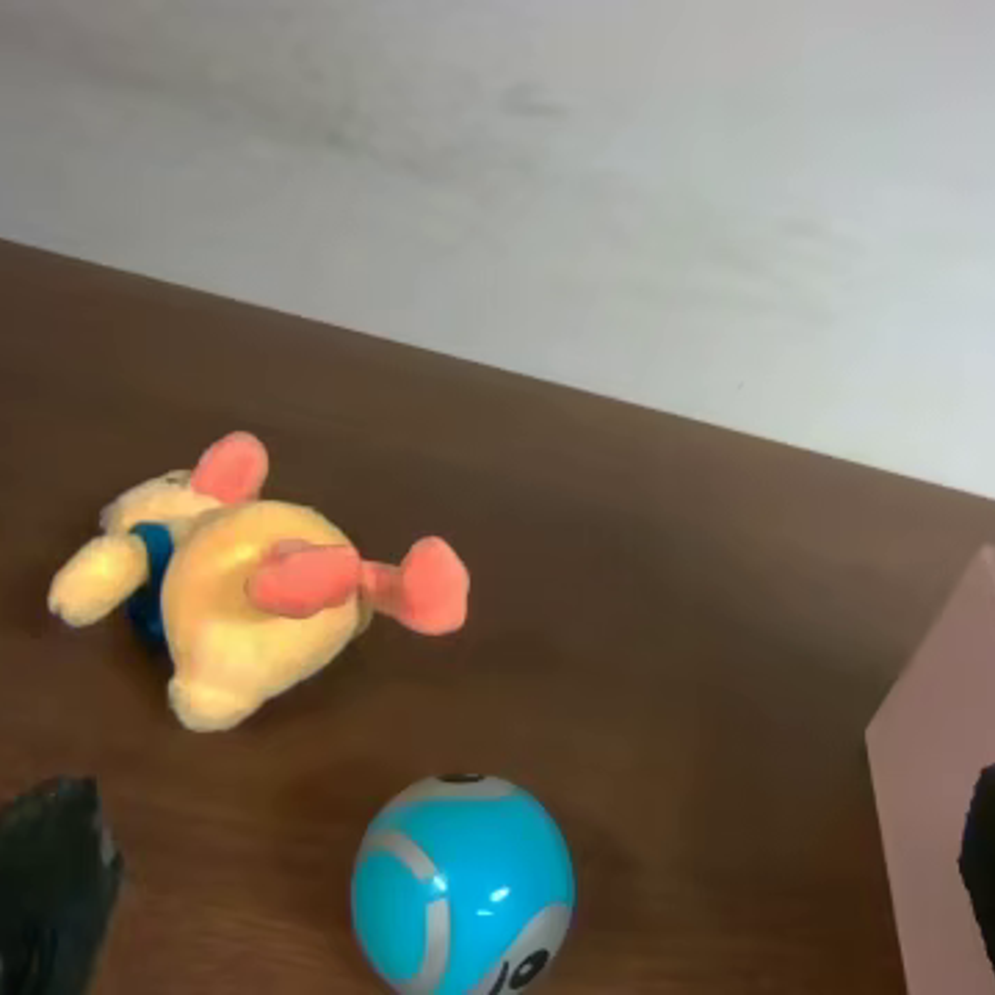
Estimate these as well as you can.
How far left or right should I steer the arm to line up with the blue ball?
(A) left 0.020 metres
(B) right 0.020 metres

A

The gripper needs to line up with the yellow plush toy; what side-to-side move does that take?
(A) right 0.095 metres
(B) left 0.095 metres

B

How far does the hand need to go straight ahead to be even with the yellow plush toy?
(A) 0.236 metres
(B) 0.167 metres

B

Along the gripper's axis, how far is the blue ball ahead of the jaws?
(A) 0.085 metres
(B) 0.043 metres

A

